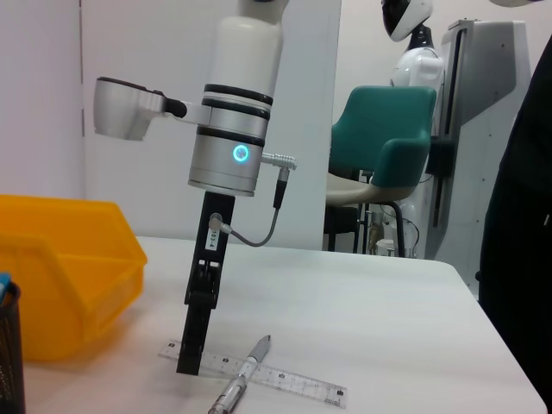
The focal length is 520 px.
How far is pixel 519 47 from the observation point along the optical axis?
184.5 cm

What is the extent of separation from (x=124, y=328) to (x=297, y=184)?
1.297 ft

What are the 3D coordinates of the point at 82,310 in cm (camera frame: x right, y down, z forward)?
(-15.5, 8.3, 43.7)

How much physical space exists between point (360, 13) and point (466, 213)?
983mm

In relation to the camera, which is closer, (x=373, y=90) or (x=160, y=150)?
(x=160, y=150)

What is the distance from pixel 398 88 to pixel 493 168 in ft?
1.83

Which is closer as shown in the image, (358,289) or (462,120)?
(358,289)

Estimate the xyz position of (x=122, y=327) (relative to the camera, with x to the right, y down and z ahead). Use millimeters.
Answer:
(-151, 122, 544)

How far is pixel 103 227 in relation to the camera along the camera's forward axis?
1.822 feet

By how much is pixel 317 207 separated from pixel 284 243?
8.3cm

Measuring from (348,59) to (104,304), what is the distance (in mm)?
2085

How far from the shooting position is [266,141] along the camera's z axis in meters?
0.83

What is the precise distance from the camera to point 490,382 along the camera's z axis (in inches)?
18.41

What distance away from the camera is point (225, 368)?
46.9 centimetres

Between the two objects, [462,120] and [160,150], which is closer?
[160,150]

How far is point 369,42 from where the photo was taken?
2.31 m

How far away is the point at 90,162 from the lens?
875mm

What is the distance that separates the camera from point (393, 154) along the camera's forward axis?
1369 mm

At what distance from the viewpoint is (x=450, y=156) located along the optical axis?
1979 mm

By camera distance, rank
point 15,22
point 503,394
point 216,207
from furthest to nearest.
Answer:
1. point 15,22
2. point 503,394
3. point 216,207

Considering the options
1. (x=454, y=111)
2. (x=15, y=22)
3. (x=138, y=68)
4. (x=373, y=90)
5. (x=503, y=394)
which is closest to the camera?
(x=503, y=394)

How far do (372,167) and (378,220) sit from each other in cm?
76.7

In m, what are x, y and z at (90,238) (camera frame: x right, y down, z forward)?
(-0.189, 0.031, 0.560)
